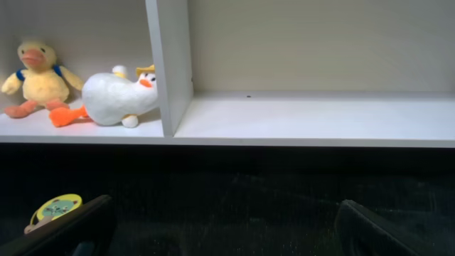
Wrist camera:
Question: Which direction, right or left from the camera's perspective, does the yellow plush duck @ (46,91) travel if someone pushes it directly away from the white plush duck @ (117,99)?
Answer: Left

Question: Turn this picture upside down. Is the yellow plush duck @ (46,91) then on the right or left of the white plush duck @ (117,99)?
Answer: Right

